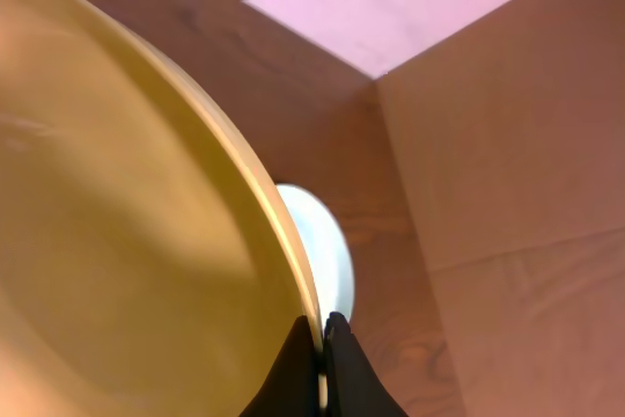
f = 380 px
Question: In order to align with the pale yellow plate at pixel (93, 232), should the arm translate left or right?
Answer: left

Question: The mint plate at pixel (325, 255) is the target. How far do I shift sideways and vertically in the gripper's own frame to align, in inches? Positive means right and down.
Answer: (+0.7, +7.0)

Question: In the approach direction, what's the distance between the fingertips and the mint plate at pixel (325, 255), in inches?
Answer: 12.9

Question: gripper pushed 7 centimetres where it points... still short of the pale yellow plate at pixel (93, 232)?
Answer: No.

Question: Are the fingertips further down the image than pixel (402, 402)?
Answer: No.

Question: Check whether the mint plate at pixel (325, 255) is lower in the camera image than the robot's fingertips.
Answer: No.

